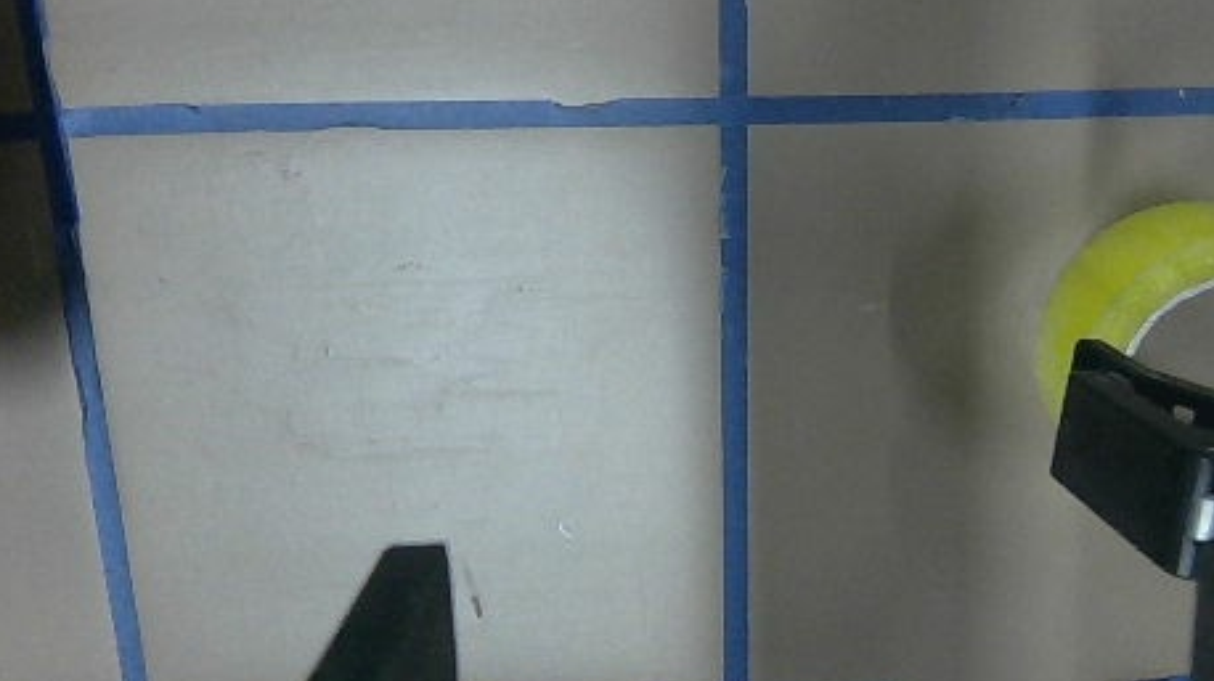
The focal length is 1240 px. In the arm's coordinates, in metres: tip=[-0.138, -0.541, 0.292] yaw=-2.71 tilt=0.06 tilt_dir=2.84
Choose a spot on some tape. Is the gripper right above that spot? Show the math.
Tape: at (1167, 255)
Going straight down, the gripper lands at: (746, 180)
Offset right in the picture ≈ 0.137 m
Offset up in the picture ≈ -0.020 m
Picture right, in the arm's axes = (cos(yaw), sin(yaw)) = (cos(-2.71), sin(-2.71)) = (-0.908, -0.418)
Picture up, in the arm's axes = (-sin(yaw), cos(yaw)) = (0.418, -0.908)
Move = offset right · picture right + offset up · picture up = 0.137 · (-0.908, -0.418) + (-0.020) · (0.418, -0.908) = (-0.133, -0.039) m
Target = tip + move = (-0.138, -0.541) + (-0.133, -0.039) = (-0.271, -0.580) m
Distance to move = √((-0.133)² + (-0.039)²) = 0.139 m
Lined up (within 0.02 m)? 0.139 ≥ 0.02, so no
